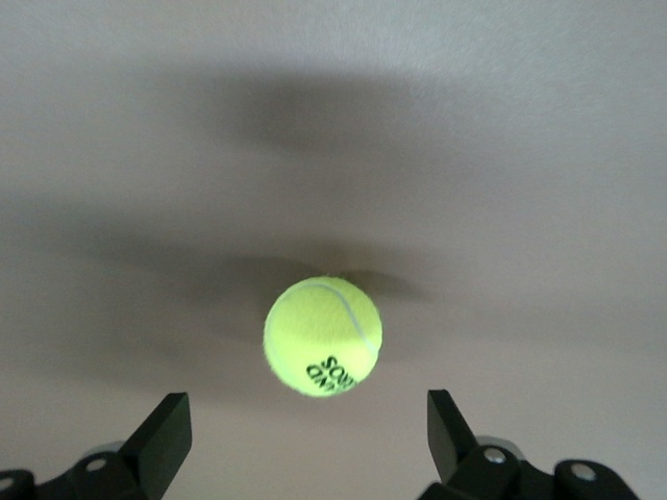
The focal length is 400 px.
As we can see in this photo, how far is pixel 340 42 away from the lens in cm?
20.2

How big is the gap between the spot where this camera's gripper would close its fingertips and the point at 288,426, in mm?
167

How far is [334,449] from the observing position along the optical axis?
0.316m

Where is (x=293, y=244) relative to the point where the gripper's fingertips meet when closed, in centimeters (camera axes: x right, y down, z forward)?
(-1.5, -6.4, 8.5)

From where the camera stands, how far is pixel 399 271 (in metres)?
0.250

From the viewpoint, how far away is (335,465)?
32.3cm

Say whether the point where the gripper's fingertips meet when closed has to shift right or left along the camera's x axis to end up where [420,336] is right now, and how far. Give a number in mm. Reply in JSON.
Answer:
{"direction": "right", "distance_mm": 67}

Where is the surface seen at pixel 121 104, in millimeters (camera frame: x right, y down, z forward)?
(-120, -82, 223)

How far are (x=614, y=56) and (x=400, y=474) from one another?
0.313 metres

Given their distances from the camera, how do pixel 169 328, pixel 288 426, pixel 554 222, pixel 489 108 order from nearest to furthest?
pixel 489 108, pixel 554 222, pixel 169 328, pixel 288 426

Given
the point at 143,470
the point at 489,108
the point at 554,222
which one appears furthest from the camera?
the point at 554,222

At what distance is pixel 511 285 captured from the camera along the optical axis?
248mm

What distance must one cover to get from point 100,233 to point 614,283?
321 millimetres

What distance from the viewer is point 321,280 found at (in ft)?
0.737

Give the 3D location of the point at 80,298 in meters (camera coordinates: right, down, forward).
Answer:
(-0.177, 0.033, 0.278)

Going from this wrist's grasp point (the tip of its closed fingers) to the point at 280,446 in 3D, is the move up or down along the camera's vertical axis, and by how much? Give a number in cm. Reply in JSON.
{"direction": "down", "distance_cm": 9.5}

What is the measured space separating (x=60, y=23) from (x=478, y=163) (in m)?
0.233

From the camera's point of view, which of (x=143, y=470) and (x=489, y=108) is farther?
(x=489, y=108)

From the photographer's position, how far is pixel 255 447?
32.2 centimetres

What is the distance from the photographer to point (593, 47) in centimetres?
19.4

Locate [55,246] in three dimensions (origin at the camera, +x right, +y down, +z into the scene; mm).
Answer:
(-184, -3, 262)

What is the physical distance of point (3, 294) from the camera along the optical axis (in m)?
0.281

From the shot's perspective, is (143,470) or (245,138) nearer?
(143,470)

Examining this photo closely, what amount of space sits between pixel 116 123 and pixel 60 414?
0.248m

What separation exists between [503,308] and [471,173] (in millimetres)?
91

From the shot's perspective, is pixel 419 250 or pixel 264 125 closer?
pixel 264 125

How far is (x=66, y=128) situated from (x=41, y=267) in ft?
0.330
